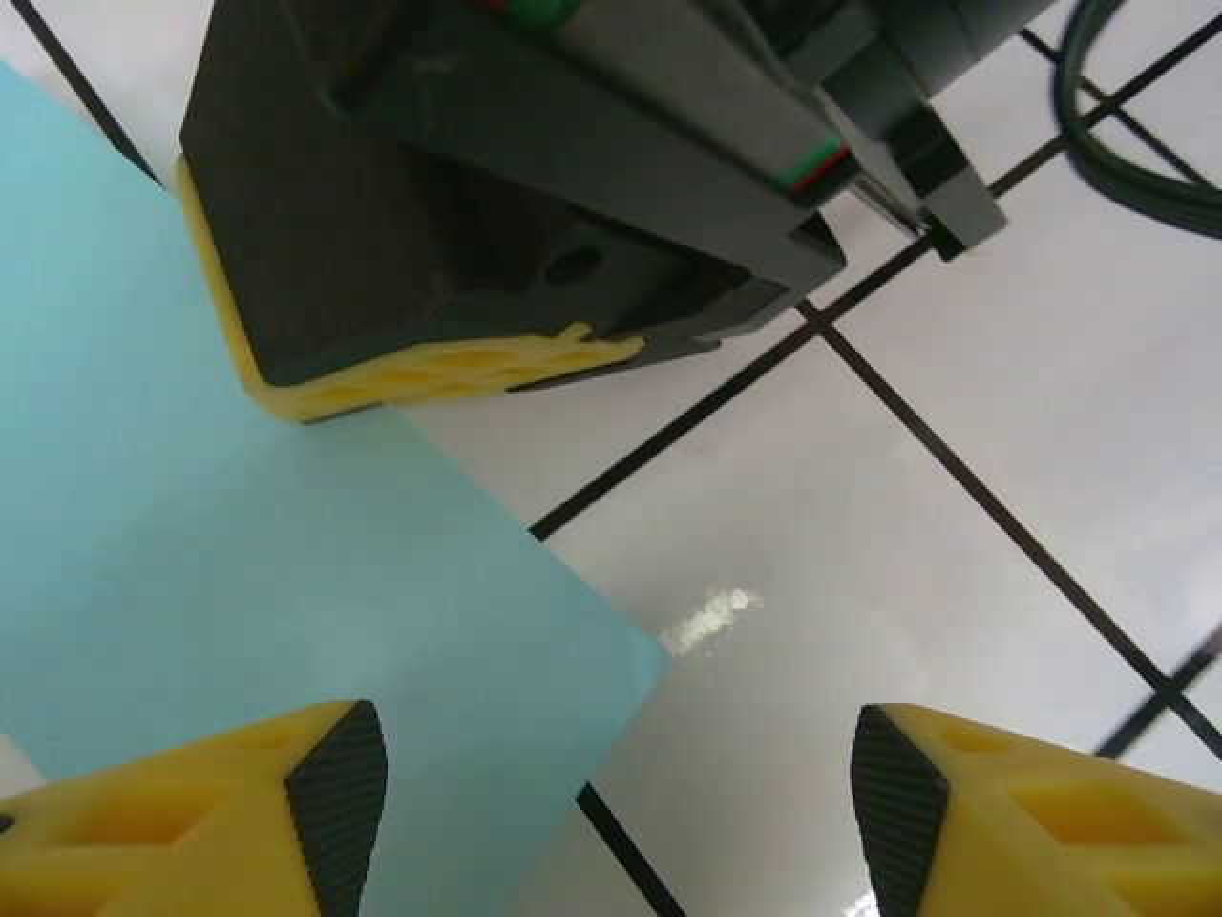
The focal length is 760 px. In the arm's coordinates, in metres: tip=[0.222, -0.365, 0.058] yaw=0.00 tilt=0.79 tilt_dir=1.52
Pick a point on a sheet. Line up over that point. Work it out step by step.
Sheet: at (231, 574)
Going straight down, the gripper lands at: (602, 732)
Gap right in the image ~ -0.074 m
Gap up in the image ~ 0.030 m
Image right, in the arm's axes = (cos(yaw), sin(yaw)) = (cos(0.00), sin(0.00)) = (1.000, 0.000)
Image up, in the arm's axes = (-sin(yaw), cos(yaw)) = (0.000, 1.000)
Move = gap right * image right + gap up * image up = -0.074 * (1.000, 0.000) + 0.030 * (0.000, 1.000) = (-0.074, 0.030) m
Goal = tip + move = (0.222, -0.365) + (-0.074, 0.030) = (0.148, -0.335) m
Length of the move = sqrt((-0.074)**2 + 0.030**2) = 0.080 m
Lined up before moving (within 0.02 m)? 0.080 >= 0.02, so no
